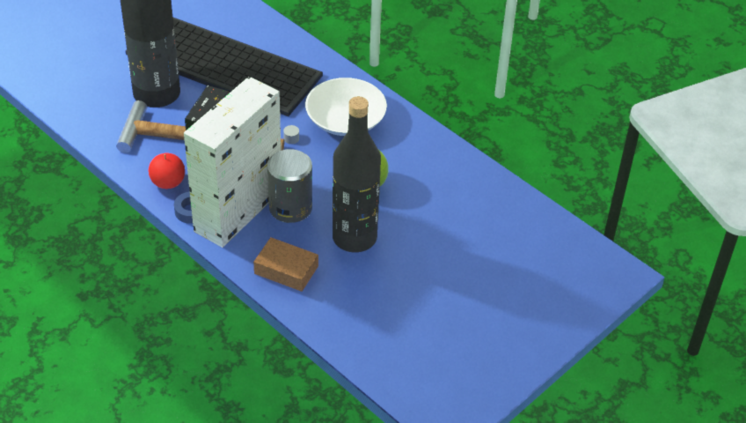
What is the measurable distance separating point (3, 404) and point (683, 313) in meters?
1.635

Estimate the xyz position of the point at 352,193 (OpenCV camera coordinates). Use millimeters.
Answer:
(-33, -29, 2116)

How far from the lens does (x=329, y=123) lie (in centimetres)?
242.5

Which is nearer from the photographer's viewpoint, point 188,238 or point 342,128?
point 188,238

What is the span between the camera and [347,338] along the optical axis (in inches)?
82.46

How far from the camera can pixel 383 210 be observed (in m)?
2.287

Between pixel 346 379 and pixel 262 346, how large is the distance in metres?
1.148

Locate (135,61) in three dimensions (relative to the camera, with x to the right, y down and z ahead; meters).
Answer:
(-0.425, -0.268, 2.375)

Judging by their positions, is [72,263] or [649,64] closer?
[72,263]

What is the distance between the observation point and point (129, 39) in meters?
2.344

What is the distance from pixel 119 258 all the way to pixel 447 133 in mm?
1231

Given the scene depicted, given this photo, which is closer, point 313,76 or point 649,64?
point 313,76

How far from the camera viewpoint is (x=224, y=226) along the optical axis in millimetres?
2190

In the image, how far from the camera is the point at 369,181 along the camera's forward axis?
6.898 ft

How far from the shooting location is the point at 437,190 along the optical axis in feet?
7.619

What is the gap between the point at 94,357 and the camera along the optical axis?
3.132 meters

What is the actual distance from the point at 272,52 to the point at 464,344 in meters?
0.774
